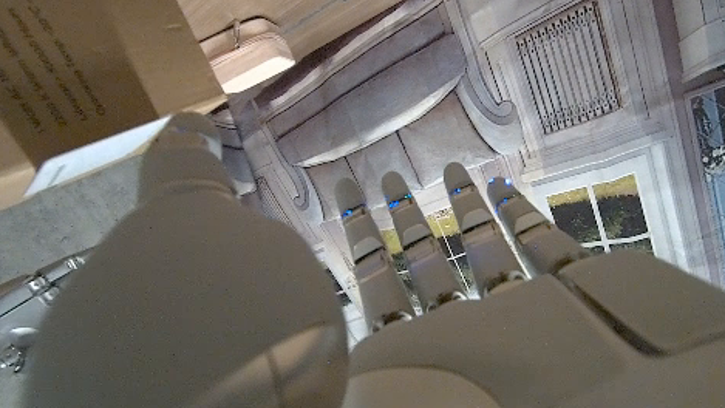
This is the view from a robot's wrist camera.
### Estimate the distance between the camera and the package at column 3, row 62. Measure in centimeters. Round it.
16cm

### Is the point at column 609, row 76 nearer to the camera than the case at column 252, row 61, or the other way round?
the case at column 252, row 61

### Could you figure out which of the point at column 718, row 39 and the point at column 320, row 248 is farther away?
the point at column 320, row 248

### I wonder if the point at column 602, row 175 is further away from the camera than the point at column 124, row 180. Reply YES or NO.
NO

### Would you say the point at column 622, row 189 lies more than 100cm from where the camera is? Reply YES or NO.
NO

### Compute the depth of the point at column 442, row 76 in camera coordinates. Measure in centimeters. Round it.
72cm

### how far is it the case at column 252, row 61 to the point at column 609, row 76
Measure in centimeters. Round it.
59cm

